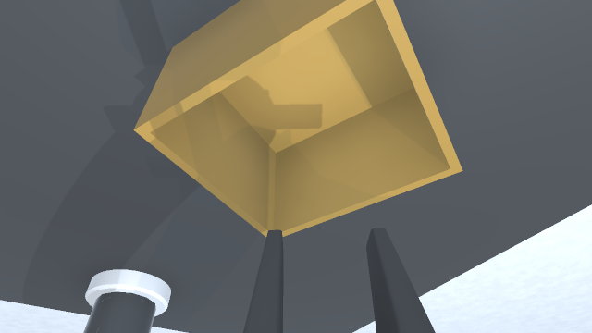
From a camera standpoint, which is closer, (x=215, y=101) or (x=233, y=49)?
(x=233, y=49)

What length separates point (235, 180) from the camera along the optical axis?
0.657 ft

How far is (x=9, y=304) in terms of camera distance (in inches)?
77.18

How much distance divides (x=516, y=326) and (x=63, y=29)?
2.88 meters

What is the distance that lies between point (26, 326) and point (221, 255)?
8.446 ft

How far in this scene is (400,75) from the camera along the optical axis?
0.22m

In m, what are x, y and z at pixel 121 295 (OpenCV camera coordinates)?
(-0.188, 0.139, 0.383)

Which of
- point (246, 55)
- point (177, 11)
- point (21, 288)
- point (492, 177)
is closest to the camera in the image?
point (246, 55)

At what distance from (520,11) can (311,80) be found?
0.397ft

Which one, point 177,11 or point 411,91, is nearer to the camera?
point 177,11

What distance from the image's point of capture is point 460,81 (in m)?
0.23

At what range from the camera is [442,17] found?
0.20 metres

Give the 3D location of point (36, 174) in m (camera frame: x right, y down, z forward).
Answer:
(-0.205, 0.006, 0.280)

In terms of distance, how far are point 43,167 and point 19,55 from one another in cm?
10.1

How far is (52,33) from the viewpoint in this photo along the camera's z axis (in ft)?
0.66

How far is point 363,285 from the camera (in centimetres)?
42.7

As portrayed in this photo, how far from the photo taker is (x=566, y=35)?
0.21m
